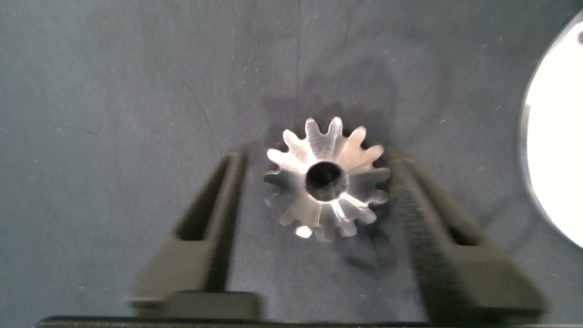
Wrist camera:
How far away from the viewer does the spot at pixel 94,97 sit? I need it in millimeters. 151
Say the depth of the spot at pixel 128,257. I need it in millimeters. 167
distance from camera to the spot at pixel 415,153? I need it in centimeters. 14.1
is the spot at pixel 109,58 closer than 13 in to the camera yes
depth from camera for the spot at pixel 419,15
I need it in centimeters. 13.1
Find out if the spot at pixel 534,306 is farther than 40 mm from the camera yes
